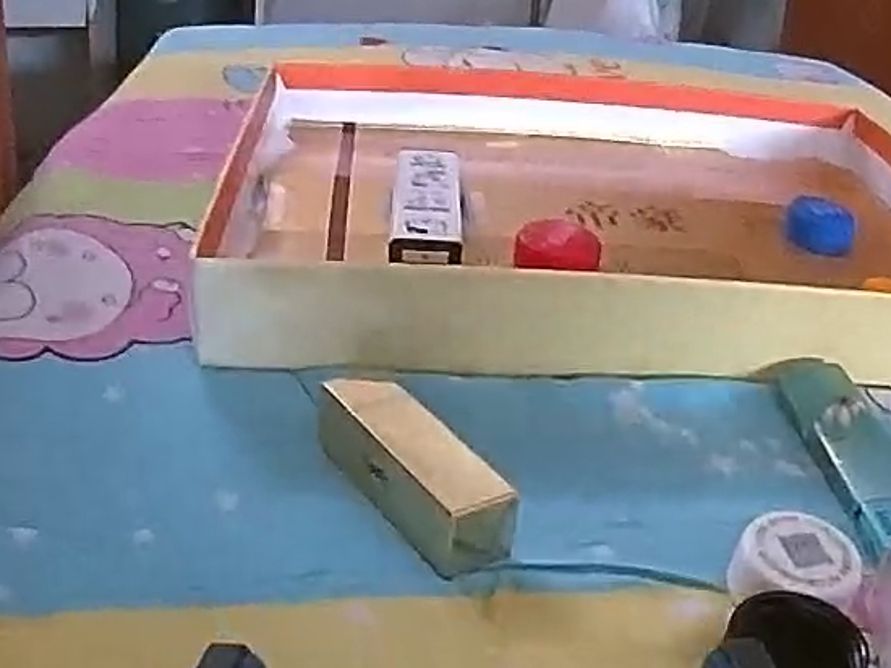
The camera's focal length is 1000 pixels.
A vertical line sweeps across the photo from right to left. Which does it reach last, the red cap near (567, 244) or the blue cap near (820, 229)? the red cap
If the wrist camera were rolled a full turn about its viewing axis before the shot, which side of the blue cap near (820, 229) would the red cap near (567, 244) appear on, left or right? left
